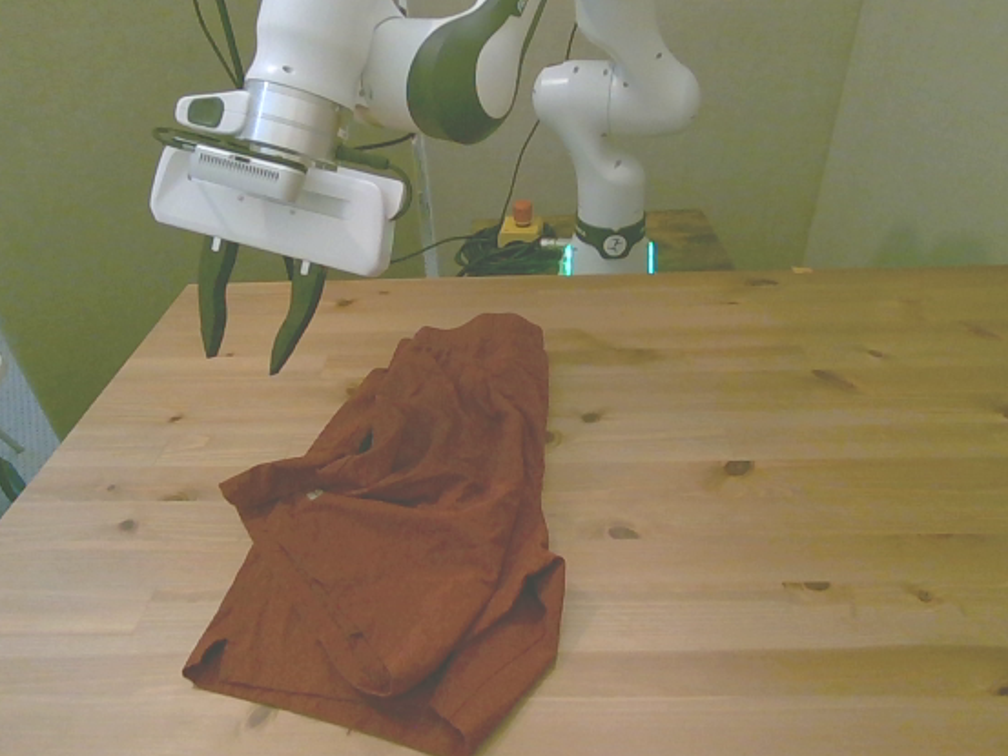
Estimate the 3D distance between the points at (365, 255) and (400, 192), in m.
0.06
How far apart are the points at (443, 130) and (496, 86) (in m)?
0.06
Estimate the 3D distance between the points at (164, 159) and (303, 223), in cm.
12.5
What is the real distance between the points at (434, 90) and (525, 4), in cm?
12.8
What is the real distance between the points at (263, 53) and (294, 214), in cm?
12.2
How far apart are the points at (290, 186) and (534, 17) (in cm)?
26.4
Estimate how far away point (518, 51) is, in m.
0.61
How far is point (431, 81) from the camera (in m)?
0.56
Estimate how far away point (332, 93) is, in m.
0.55
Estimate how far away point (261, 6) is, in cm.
54.2
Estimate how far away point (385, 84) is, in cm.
58.8
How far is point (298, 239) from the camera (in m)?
0.57
